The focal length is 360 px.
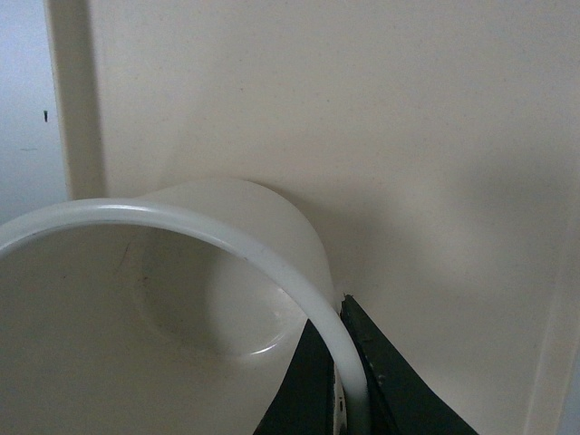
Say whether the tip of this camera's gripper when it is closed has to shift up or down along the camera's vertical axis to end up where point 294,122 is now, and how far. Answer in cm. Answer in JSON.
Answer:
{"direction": "up", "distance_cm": 6.3}

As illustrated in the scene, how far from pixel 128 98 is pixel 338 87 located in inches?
3.35

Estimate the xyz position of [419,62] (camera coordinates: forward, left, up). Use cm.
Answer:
(14.3, -5.1, 6.4)

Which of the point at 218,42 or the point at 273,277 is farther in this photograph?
the point at 218,42

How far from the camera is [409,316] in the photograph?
6.58 inches

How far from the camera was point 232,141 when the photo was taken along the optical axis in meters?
0.148

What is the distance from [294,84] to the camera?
0.144 meters

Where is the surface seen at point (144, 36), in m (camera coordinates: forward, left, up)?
(0.141, 0.057, 0.073)

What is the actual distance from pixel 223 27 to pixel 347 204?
86mm

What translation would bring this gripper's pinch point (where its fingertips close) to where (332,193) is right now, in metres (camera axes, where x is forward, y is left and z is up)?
(0.052, -0.010, 0.035)

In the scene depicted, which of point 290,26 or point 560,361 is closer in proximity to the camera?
point 290,26

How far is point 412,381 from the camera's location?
0.067 m

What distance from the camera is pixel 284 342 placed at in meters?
0.156

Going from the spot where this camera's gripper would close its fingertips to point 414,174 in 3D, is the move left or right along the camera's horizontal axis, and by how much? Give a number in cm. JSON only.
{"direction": "right", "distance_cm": 4.5}

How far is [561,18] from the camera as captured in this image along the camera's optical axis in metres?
0.142

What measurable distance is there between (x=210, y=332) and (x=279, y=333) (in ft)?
0.097

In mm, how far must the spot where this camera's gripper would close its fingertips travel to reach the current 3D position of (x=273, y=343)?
65

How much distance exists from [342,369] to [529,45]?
15.0cm

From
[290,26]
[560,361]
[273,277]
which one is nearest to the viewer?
[273,277]

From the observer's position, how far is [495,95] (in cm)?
14.7

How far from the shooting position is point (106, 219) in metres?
0.067

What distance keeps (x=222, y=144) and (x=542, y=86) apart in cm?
13.4

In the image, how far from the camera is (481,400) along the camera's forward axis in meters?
0.178

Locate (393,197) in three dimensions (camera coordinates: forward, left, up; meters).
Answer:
(0.154, -0.044, 0.011)

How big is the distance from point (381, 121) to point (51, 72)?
13.5 cm

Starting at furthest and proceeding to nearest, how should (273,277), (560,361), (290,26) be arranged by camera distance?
(560,361) > (290,26) > (273,277)
